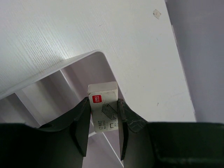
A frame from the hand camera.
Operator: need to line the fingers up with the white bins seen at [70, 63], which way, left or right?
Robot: For the white bins seen at [70, 63], it's left.
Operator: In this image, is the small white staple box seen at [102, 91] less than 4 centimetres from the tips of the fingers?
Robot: Yep
